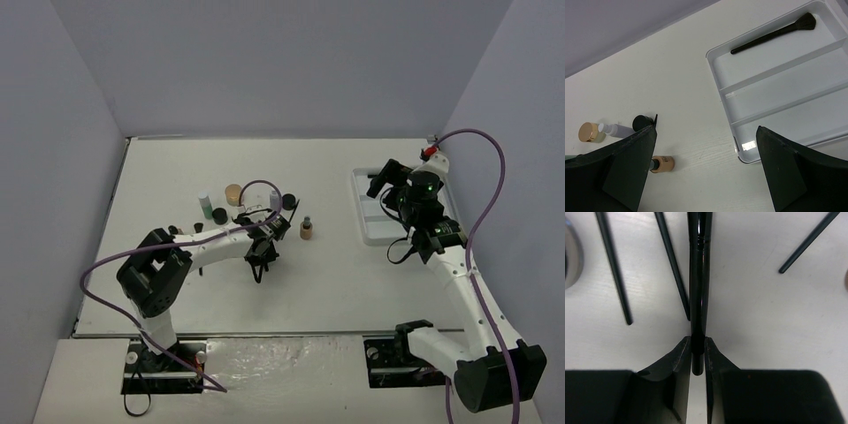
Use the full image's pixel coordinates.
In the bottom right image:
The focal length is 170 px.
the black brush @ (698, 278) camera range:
12cm
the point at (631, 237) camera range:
11cm
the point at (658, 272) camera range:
12cm
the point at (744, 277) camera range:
13cm
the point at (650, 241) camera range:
12cm
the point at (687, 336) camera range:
14cm
